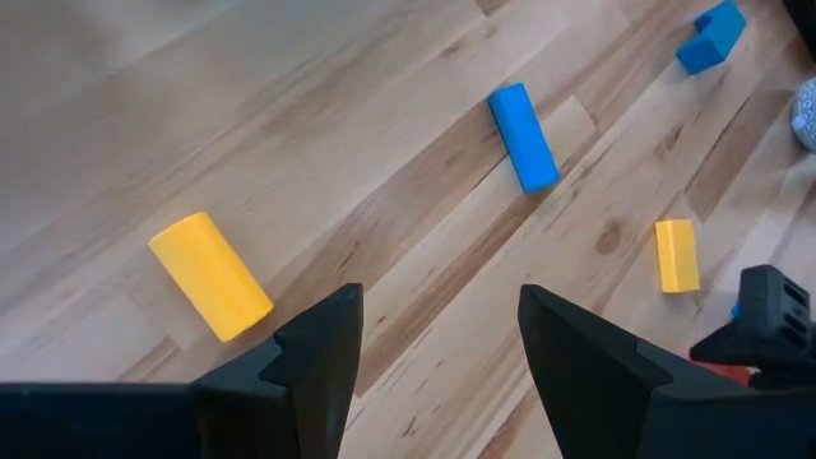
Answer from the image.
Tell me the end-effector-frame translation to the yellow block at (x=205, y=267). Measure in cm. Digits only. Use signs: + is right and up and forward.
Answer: (-10.9, -2.7, 8.4)
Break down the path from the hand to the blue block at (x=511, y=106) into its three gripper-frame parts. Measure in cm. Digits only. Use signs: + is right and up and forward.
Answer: (6.1, 4.0, 20.8)
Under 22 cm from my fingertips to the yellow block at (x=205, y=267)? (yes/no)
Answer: Yes
